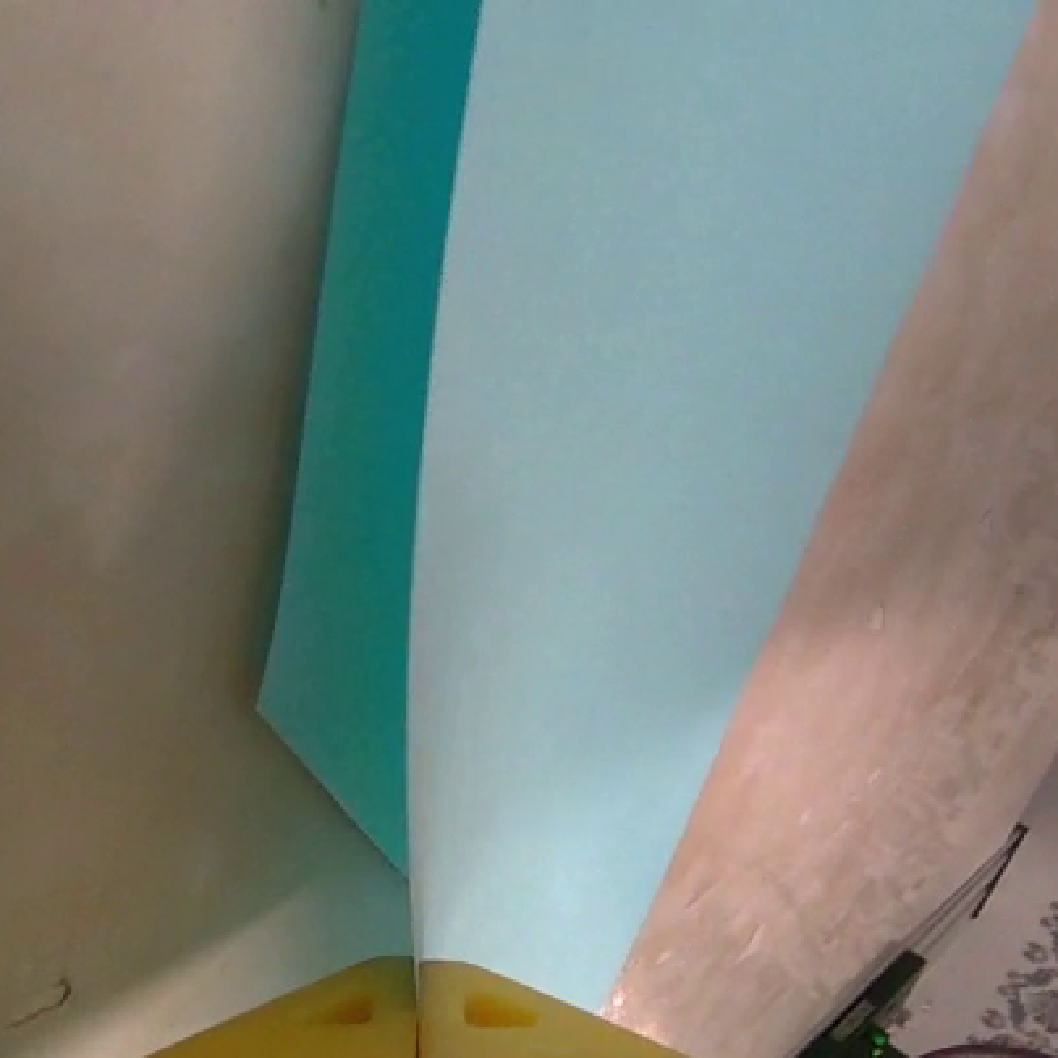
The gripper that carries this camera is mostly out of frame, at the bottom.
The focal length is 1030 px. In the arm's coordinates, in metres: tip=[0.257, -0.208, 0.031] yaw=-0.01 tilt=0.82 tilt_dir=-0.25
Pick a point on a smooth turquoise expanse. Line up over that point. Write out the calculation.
Smooth turquoise expanse: at (331, 700)
Going straight down, the gripper lands at: (289, 902)
Offset right in the picture ≈ 0.005 m
Offset up in the picture ≈ 0.025 m
Picture right, in the arm's axes = (cos(yaw), sin(yaw)) = (cos(-0.01), sin(-0.01)) = (1.000, -0.010)
Picture up, in the arm's axes = (-sin(yaw), cos(yaw)) = (0.010, 1.000)
Move = offset right × picture right + offset up × picture up = 0.005 × (1.000, -0.010) + 0.025 × (0.010, 1.000) = (0.005, 0.025) m
Target = tip + move = (0.257, -0.208) + (0.005, 0.025) = (0.262, -0.183) m
Distance to move = √(0.005² + 0.025²) = 0.025 m
Lined up before the move (within 0.02 m)? 0.025 ≥ 0.02, so no
